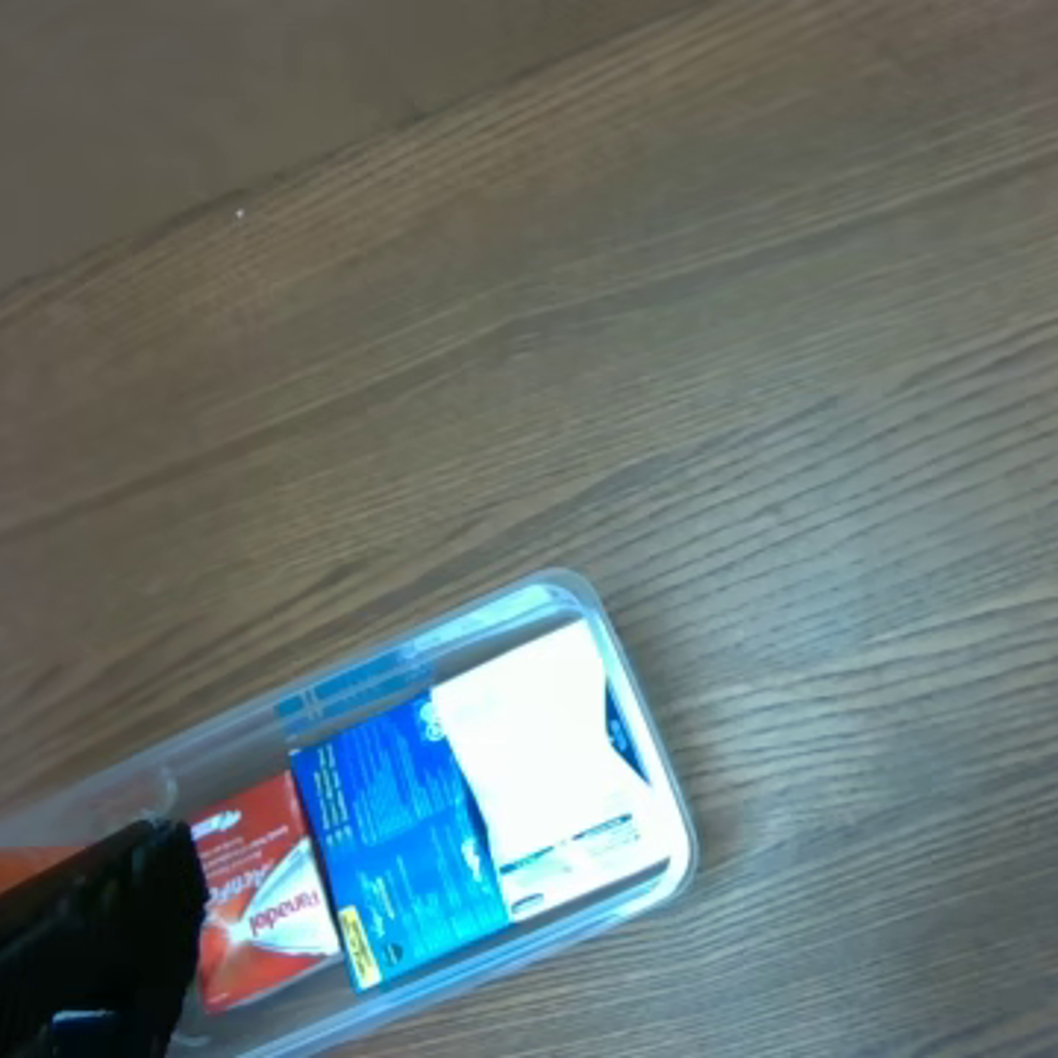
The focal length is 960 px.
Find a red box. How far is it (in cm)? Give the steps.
Pixel: (268, 938)
Endpoints: (222, 803), (276, 989)
Apparent span = √((276 - 222)² + (989 - 803)²) = 194 px
Physical span ≈ 8.9 cm
Depth = focal length × physical span / apparent span = 960 × 8.9 / 194 = 44.0 cm
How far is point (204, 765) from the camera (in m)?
0.50
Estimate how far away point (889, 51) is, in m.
0.51
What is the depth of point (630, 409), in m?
0.49
